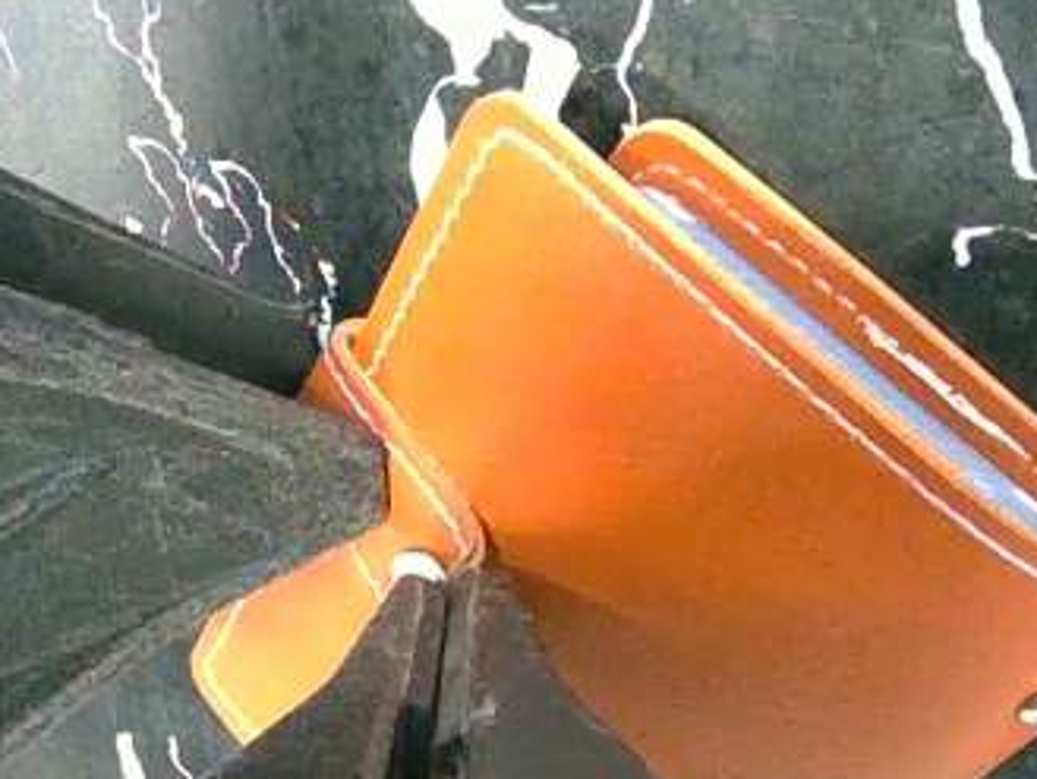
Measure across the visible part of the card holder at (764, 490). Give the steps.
Physical span: about 8.4 cm
Edges: (327, 351), (1009, 758)
Span in pixels = sqrt((1009 - 327)^2 + (758 - 351)^2) = 794 px
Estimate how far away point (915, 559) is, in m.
0.127
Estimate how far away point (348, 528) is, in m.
0.153
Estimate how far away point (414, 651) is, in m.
0.115
